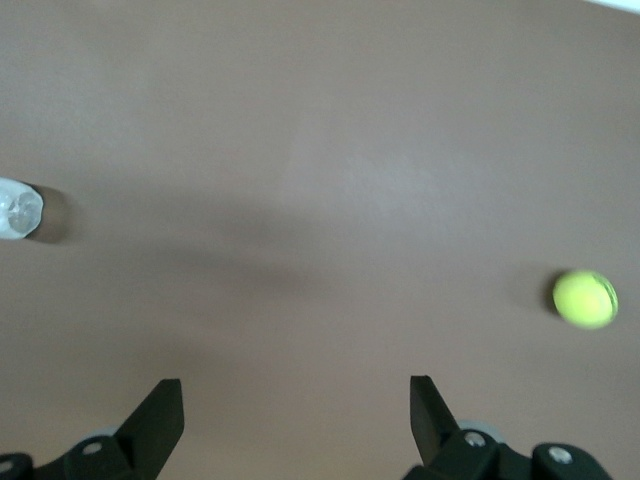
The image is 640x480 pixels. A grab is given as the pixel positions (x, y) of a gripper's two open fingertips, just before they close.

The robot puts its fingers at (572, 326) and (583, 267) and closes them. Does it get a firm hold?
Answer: Yes

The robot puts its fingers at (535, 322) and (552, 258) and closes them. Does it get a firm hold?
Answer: No

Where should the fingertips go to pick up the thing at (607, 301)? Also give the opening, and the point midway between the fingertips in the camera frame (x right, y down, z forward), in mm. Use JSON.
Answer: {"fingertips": [[564, 327], [596, 266]], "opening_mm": 86, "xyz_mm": [325, 70, 484]}

